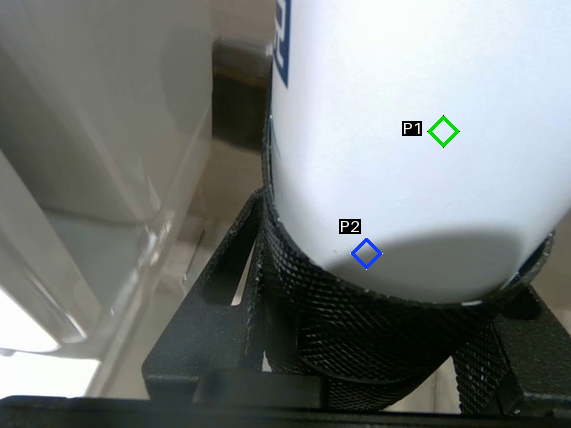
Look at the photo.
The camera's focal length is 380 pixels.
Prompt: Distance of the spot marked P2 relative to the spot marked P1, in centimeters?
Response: approx. 2.4 centimetres

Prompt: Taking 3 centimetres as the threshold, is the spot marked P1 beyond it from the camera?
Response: yep

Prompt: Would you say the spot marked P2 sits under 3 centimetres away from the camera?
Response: nope

